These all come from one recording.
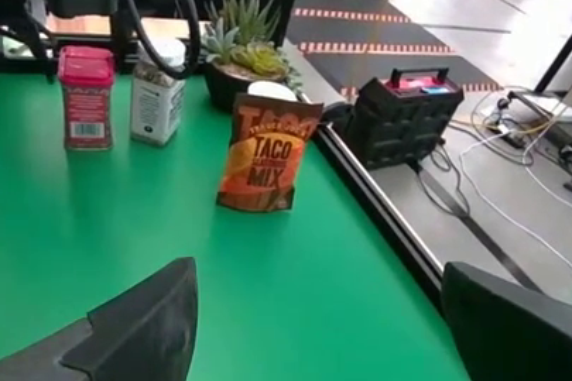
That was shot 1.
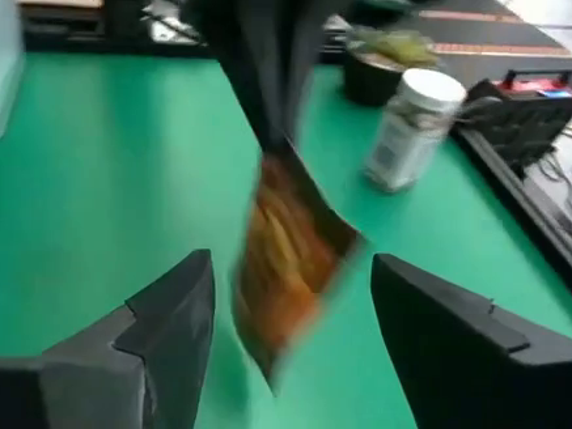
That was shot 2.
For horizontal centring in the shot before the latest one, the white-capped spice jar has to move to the right.
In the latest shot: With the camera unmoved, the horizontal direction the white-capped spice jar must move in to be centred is left.
